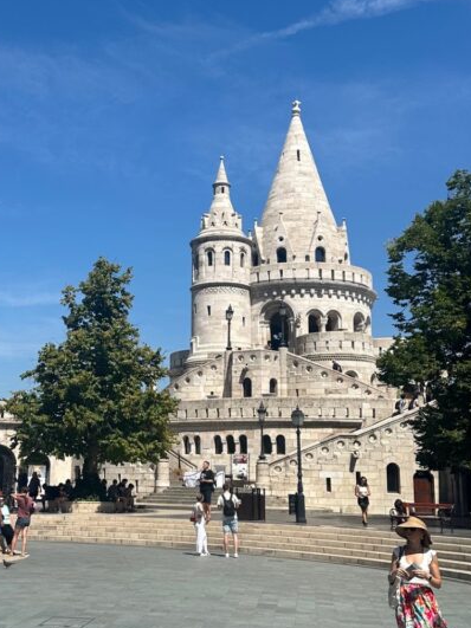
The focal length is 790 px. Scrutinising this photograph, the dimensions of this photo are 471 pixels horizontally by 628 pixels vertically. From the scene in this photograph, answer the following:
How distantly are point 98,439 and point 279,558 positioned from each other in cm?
1217

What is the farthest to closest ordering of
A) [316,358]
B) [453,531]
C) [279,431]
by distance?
[316,358] → [279,431] → [453,531]

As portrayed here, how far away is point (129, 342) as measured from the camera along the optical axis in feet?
104

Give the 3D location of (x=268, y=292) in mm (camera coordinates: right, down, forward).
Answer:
(2415, -1637, 61403)

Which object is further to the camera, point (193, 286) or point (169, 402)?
point (193, 286)

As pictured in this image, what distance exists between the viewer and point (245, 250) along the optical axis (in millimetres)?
62162

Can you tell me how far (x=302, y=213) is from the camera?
212 feet

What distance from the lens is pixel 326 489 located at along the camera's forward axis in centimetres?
3279

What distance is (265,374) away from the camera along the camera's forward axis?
160ft

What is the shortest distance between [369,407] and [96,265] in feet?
53.6

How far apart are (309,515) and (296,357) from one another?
20.3 meters

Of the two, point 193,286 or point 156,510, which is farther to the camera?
point 193,286

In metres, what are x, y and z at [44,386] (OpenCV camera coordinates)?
(-7.53, 2.85, 30.33)

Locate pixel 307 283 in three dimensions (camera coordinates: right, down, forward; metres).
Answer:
(5.35, -2.34, 60.93)

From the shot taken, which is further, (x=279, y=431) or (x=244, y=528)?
(x=279, y=431)

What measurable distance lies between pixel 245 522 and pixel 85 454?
9334mm

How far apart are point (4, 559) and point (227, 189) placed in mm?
50709

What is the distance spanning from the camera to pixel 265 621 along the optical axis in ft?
34.2

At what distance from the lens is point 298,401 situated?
133 feet

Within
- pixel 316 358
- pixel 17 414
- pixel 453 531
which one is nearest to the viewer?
pixel 453 531

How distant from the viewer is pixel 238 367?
49662mm

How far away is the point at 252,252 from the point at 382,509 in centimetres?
3511

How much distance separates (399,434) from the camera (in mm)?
33388
